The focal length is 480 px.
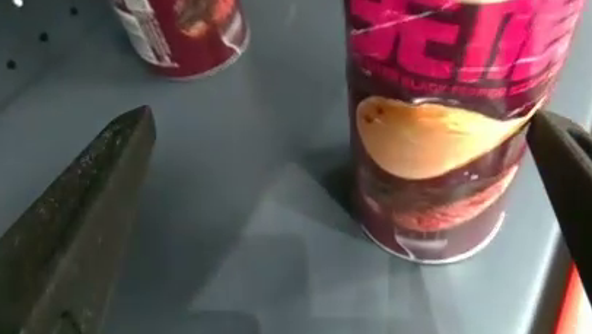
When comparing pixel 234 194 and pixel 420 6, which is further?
pixel 234 194

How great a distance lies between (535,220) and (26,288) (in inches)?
7.93

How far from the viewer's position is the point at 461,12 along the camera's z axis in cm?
9.1

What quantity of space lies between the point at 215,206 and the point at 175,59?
0.08 meters

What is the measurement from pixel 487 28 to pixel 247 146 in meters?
0.16

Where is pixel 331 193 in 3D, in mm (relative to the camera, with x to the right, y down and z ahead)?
(17, 12, 222)

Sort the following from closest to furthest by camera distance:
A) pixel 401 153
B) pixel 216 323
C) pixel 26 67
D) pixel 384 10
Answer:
1. pixel 384 10
2. pixel 401 153
3. pixel 216 323
4. pixel 26 67

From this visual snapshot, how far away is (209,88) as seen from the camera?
26.3 cm

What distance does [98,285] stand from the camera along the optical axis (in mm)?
91

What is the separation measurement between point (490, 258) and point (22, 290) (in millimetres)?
182

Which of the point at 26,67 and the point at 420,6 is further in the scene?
the point at 26,67

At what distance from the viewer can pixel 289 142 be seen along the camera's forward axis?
0.24m

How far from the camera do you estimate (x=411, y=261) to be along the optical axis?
203 mm

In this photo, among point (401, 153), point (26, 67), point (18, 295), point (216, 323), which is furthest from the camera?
point (26, 67)

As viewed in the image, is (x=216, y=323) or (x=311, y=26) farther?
(x=311, y=26)

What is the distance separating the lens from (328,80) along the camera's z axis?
0.26 meters

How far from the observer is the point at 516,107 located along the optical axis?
0.376 feet

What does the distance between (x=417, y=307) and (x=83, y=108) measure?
0.20 m

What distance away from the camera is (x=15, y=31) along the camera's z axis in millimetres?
257

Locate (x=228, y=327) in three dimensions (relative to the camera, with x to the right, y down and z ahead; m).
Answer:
(-0.027, 0.065, 0.194)

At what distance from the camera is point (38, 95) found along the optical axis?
27.1 cm

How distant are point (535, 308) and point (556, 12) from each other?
0.14 m

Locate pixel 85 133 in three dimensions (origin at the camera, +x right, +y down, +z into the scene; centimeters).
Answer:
(-11.2, -1.8, 25.3)
